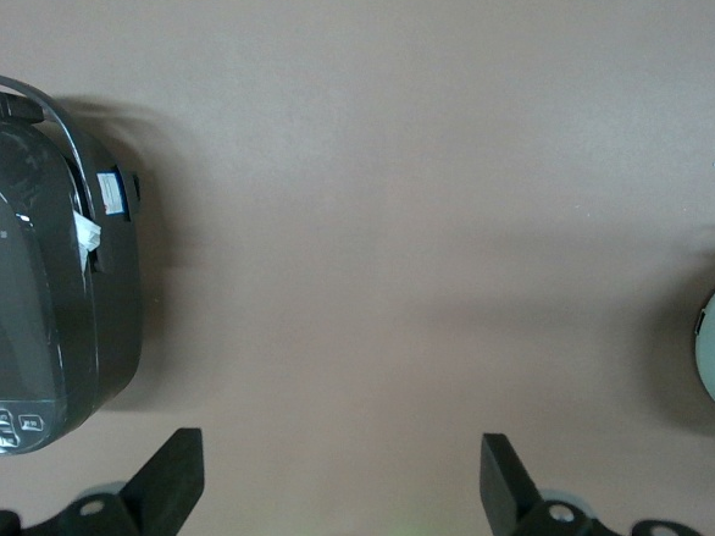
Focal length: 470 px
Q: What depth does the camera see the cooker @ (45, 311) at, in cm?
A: Close to 44.2 cm.
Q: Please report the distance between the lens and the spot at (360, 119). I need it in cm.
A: Roughly 58.0 cm.
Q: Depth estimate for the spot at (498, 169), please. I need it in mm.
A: The camera is 579 mm from the spot at (498, 169).
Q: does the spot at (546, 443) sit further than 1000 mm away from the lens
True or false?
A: False.
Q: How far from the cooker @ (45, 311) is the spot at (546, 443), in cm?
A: 62.1 cm or so.
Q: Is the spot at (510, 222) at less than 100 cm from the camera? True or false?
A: True.
